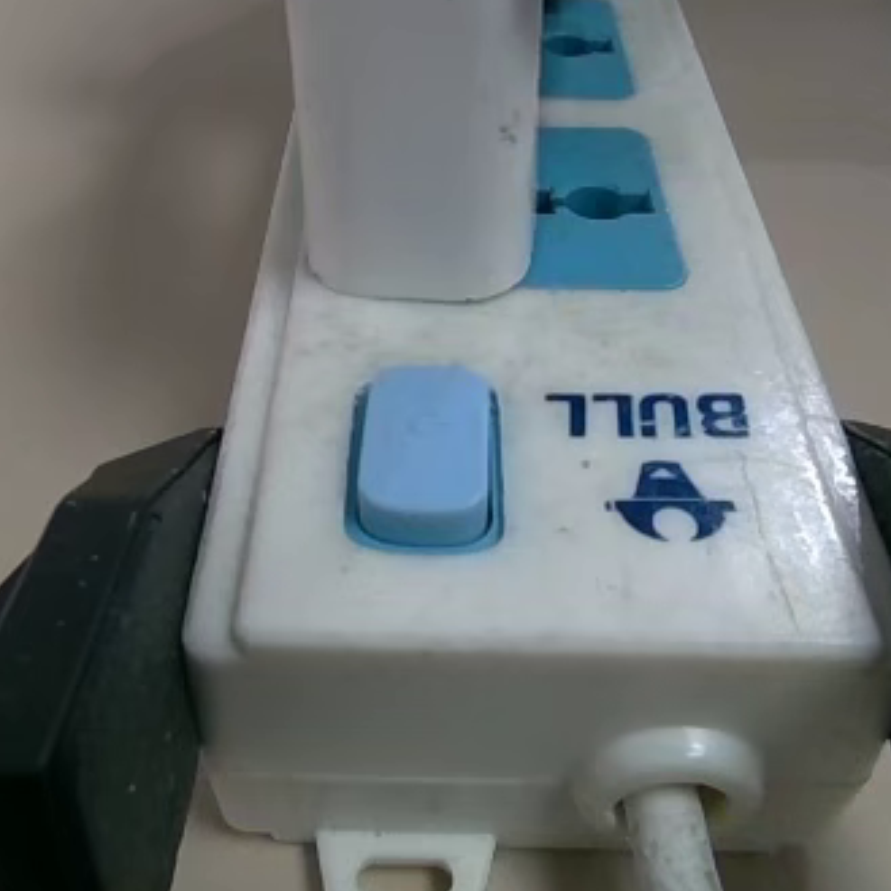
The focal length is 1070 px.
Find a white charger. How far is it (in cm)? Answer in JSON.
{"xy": [410, 33], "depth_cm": 8.7}
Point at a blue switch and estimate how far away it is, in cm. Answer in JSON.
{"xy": [423, 459], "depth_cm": 8.9}
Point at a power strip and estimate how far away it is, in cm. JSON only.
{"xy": [545, 548], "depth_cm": 8.7}
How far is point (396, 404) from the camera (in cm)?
9.2
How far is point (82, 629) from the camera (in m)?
0.067
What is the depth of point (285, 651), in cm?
8.0
